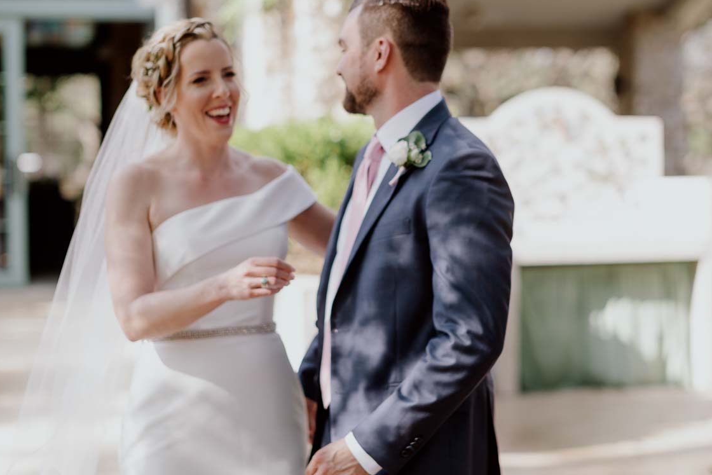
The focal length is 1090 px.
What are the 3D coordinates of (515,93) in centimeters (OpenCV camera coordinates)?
(407, -368, 2808)

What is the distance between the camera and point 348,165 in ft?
21.8

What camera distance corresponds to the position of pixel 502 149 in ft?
20.4

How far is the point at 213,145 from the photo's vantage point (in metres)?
2.41

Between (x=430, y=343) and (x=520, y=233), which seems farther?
(x=520, y=233)

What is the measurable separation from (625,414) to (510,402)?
2.08 feet

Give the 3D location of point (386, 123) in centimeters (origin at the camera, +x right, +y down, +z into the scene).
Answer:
(6, -21, 206)

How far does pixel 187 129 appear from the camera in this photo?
2.39m

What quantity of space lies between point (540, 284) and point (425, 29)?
4449 millimetres

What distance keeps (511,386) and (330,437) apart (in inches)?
168

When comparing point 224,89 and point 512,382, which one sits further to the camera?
point 512,382

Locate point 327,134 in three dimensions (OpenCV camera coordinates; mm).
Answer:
(-170, -618, 6567)

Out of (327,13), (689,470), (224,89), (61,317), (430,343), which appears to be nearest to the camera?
(430,343)

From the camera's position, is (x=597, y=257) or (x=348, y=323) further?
(x=597, y=257)

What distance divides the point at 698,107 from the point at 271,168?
2875cm

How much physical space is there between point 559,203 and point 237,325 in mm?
4188

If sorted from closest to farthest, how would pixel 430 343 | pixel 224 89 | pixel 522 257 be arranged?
pixel 430 343, pixel 224 89, pixel 522 257

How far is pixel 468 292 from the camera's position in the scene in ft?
6.10

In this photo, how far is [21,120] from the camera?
11025mm

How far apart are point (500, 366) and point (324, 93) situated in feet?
10.8

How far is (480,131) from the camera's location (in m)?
6.20

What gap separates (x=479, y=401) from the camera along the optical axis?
213 centimetres

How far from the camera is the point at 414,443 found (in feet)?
6.24
